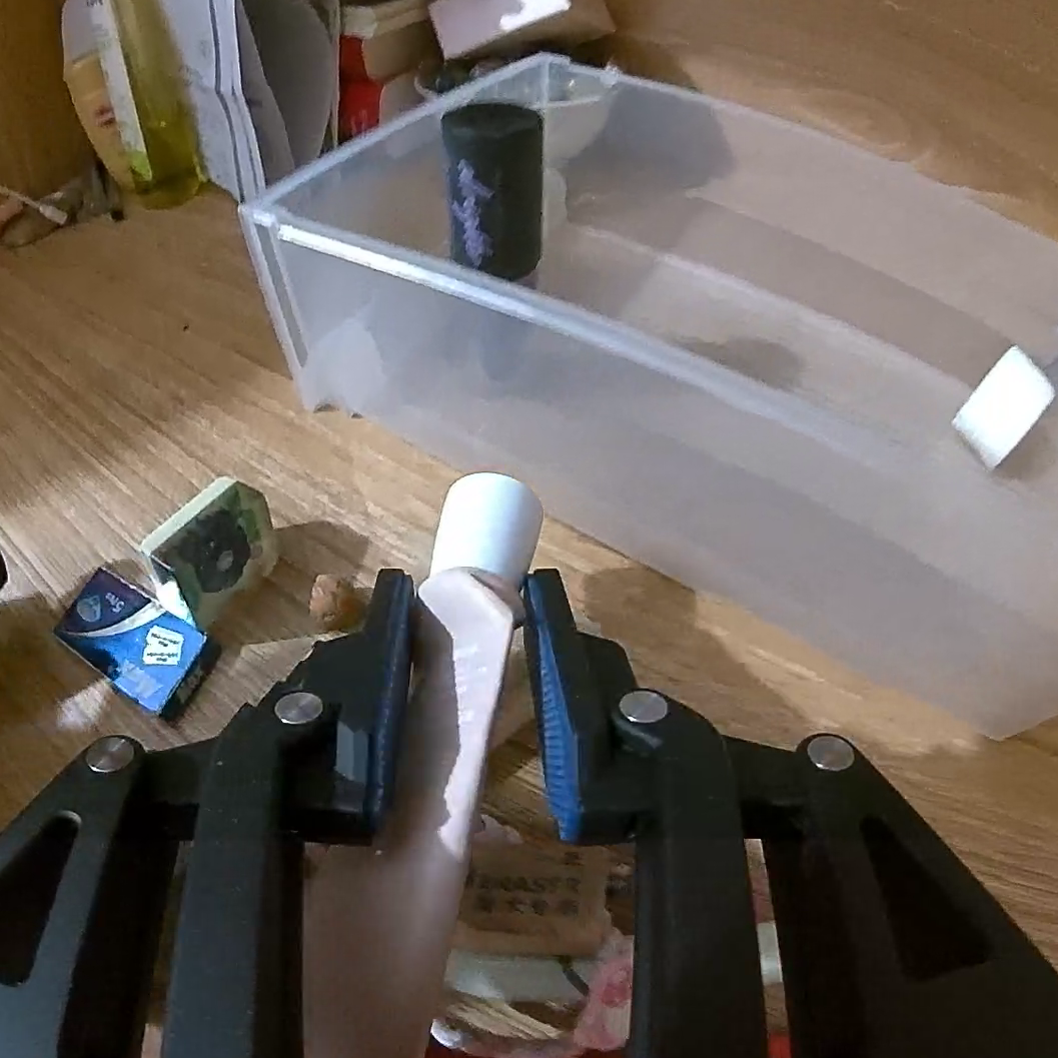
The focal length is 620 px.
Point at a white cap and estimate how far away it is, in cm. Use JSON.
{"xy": [491, 516], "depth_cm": 12.5}
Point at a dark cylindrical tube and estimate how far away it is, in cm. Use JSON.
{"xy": [491, 141], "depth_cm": 13.4}
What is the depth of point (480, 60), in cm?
27.0
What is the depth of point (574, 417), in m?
0.134
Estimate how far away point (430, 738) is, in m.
0.085
